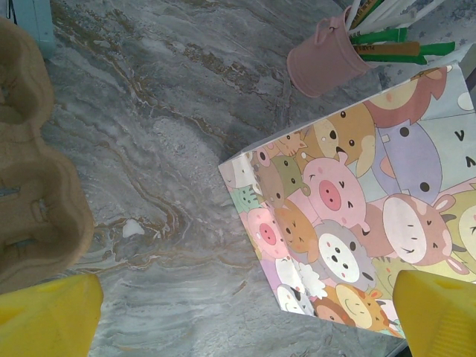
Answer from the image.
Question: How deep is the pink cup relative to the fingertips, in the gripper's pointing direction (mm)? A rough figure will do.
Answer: Roughly 397mm.

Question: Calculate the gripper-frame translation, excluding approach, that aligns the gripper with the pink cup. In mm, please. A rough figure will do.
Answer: 117mm to the right and 43mm up.

